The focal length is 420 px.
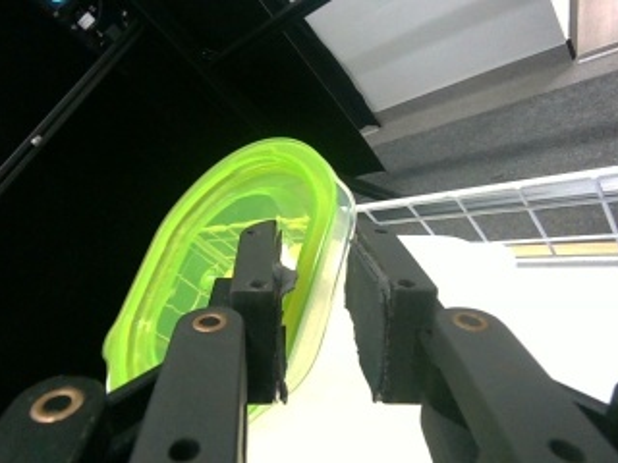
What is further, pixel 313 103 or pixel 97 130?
pixel 313 103

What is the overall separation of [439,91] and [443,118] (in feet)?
0.652

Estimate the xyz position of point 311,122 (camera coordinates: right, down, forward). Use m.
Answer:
(0.008, -0.391, 1.509)

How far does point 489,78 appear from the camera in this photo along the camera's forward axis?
5.409 feet

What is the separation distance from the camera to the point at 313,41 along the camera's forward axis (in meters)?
1.804

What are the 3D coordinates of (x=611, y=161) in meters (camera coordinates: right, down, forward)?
(0.785, -0.184, 1.149)

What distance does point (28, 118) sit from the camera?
96.3 cm

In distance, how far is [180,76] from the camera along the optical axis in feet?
4.089

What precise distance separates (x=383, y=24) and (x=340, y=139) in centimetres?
52.5

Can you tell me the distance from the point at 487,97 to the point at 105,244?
1406 millimetres

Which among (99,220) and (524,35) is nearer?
(99,220)

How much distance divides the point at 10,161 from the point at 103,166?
21.4 cm

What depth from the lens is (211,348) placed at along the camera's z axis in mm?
64

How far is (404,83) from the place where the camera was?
1.848 m

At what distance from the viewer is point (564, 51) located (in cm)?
147.1

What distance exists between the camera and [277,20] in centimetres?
108.4
